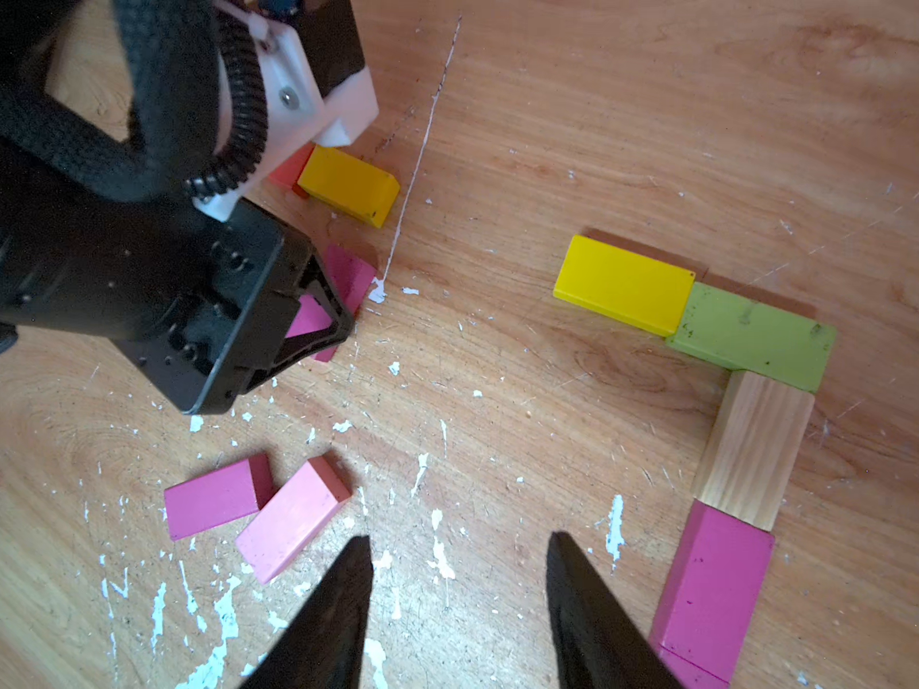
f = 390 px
To line the hand up with the green block at (752, 333), how far left or right, and how far up or down? Move 13.3 cm right and 1.0 cm up to align with the green block at (752, 333).
What lateral offset do the fingertips have to make up to be aligned with the yellow block at (623, 282)? Should be 7.9 cm right.
Sideways and up-down adjustment to point the claw at the magenta stem block at (711, 589)? About 10.9 cm right and 8.1 cm down.
Identify whether the bare wood block at (754, 448) is left or right of the gripper in the image. Easy: right.
